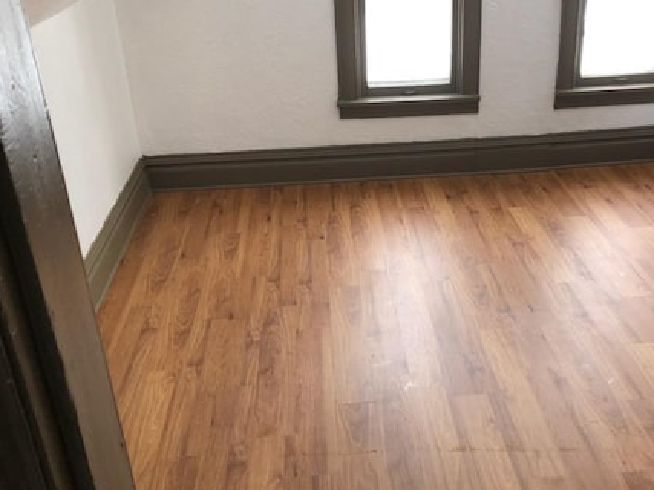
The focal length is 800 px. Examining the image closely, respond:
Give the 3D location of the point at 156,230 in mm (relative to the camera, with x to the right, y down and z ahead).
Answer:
(-771, -65, 3728)

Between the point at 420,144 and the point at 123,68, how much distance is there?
1.49 meters

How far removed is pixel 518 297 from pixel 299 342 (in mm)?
857

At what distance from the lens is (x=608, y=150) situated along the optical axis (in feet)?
13.7

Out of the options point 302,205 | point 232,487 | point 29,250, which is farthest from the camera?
point 302,205

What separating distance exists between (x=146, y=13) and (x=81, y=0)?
0.48 metres

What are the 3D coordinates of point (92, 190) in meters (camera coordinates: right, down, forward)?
(-0.91, -0.21, 3.23)

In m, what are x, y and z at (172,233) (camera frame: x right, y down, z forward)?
(-0.70, -0.05, 3.69)

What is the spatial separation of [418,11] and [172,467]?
8.46 ft

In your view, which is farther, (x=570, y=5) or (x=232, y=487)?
(x=570, y=5)

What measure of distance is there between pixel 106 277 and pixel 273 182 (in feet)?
3.91

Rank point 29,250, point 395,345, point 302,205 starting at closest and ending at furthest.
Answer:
point 29,250 → point 395,345 → point 302,205

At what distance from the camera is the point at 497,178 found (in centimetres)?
412

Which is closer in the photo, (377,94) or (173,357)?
(173,357)

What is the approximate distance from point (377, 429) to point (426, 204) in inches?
67.9

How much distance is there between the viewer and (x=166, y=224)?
3.79 m

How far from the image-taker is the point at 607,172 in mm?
4119

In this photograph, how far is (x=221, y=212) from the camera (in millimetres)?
3889

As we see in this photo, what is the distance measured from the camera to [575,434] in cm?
226

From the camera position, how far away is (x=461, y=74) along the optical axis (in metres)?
3.97

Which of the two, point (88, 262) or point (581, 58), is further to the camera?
point (581, 58)

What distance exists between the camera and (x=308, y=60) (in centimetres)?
390

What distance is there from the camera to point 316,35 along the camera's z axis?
12.6ft
